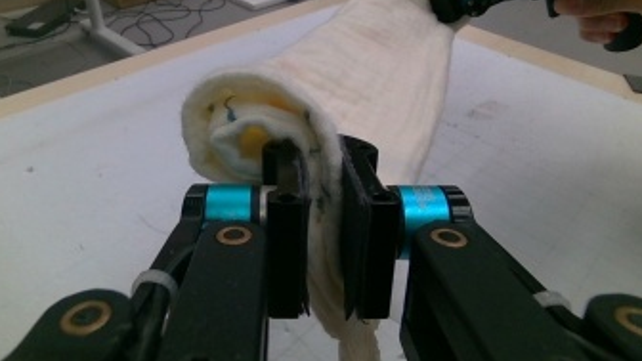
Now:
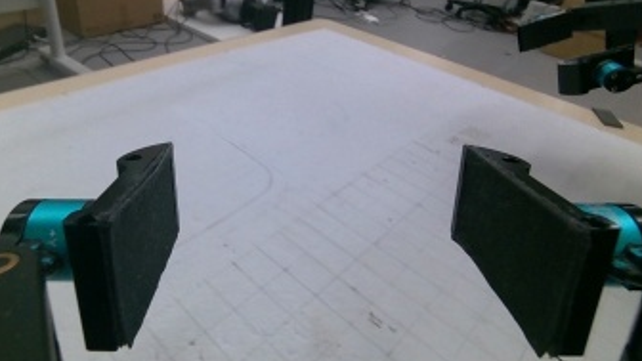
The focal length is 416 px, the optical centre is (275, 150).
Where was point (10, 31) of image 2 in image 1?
[52, 5]
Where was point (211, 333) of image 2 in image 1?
hidden
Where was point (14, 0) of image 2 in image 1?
out of view
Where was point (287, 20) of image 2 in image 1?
out of view
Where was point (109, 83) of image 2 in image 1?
[154, 66]
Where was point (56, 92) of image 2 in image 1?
[109, 77]
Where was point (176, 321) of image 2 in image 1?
hidden
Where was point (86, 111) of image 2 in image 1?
[137, 95]
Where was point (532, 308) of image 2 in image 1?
on the gripper
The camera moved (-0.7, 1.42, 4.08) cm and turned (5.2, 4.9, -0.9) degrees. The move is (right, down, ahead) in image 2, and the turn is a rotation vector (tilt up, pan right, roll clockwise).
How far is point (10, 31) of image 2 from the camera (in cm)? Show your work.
In image 1: (52, 5)
Lens distortion: small
Without the rotation = (52, 5) rotated by (-5.2, -4.9, 0.9) degrees = (13, 36)
Disparity in y = 36 − 31 = 5 px, too small to triangulate
Estimated depth ≈ 206.3 cm
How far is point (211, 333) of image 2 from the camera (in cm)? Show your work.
In image 1: hidden, so can't triangulate
Estimated depth ≈ 20.7 cm
